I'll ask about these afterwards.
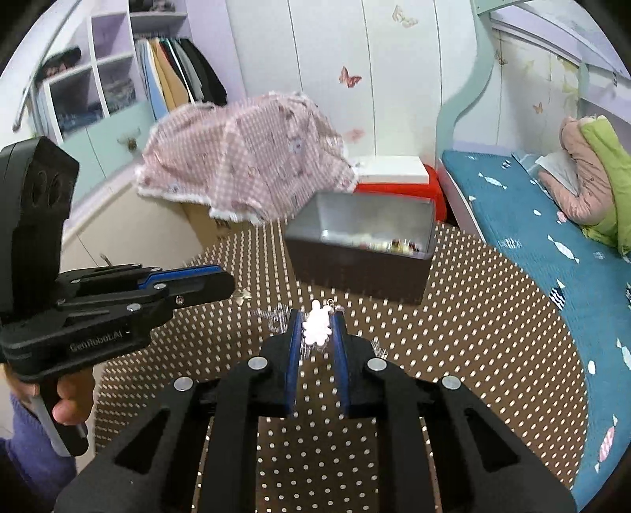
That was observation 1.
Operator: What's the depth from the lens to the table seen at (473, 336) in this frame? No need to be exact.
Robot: About 19 cm.
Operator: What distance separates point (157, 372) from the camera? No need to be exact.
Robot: About 21 cm.
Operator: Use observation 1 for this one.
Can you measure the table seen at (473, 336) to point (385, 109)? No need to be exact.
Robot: About 135 cm.
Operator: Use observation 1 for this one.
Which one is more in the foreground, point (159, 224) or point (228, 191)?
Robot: Point (228, 191).
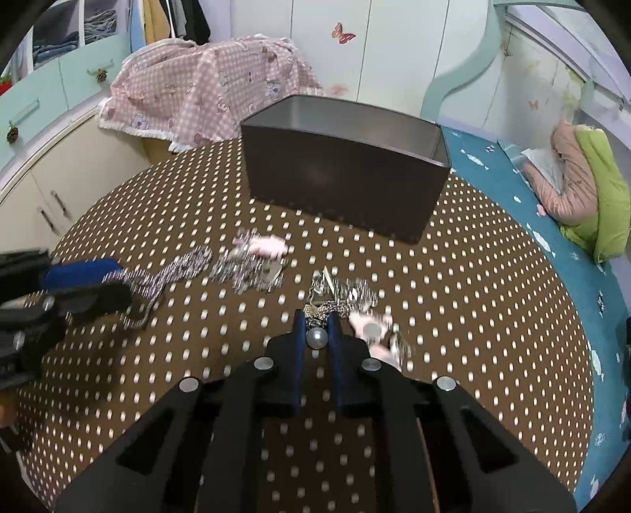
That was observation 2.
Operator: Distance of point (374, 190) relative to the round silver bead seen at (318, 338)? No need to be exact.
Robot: About 10 cm.
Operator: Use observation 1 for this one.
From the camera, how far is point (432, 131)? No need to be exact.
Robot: About 118 cm.
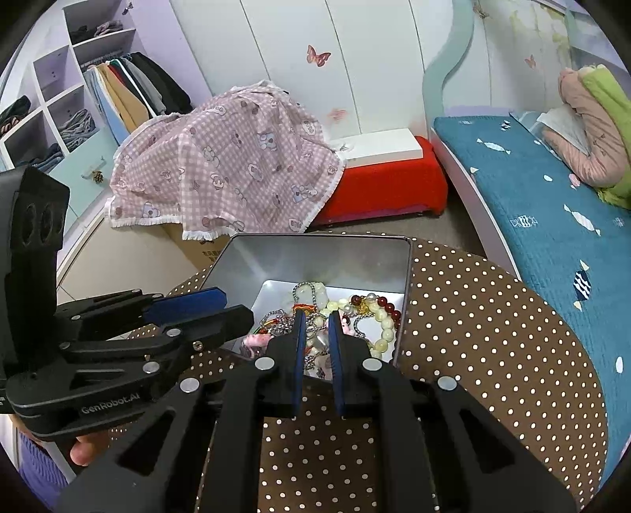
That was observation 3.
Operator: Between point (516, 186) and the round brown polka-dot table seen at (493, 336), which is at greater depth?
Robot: Point (516, 186).
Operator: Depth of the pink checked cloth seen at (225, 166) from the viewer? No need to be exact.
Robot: About 70 cm.
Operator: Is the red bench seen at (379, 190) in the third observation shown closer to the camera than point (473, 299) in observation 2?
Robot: Nope.
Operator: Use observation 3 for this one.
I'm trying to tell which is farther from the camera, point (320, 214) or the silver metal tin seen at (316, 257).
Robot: Point (320, 214).
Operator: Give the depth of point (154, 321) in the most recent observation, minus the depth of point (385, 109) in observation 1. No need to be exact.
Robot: -103 cm.
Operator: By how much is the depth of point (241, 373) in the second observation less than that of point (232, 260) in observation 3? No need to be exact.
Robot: 13 cm.
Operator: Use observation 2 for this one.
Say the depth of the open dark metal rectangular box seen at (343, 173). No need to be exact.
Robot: About 15 cm.
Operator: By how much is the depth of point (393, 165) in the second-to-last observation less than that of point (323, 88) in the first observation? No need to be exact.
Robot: 101 cm.
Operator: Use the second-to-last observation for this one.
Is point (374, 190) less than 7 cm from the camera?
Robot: Nope.
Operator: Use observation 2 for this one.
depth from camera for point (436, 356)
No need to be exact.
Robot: About 12 cm.
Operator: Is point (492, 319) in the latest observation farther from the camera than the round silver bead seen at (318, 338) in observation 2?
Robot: Yep.
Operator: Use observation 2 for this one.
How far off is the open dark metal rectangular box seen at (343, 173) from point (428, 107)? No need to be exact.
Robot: About 136 cm.
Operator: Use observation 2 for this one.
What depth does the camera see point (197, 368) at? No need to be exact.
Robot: About 11 cm.
